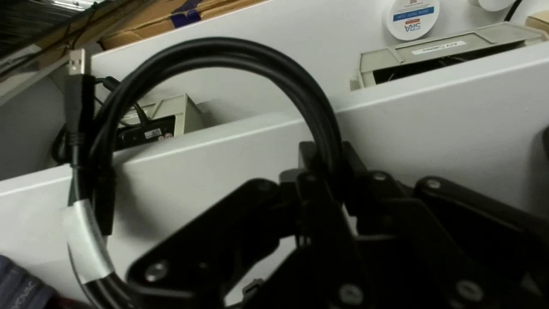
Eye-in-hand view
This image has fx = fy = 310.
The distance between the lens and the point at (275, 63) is 13.8 centimetres.
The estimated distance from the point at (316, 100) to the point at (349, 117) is 3.1 centimetres.
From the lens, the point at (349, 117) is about 16.3 centimetres away.
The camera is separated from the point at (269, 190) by 11.8 centimetres.
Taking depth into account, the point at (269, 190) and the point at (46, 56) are 52.8 centimetres apart.
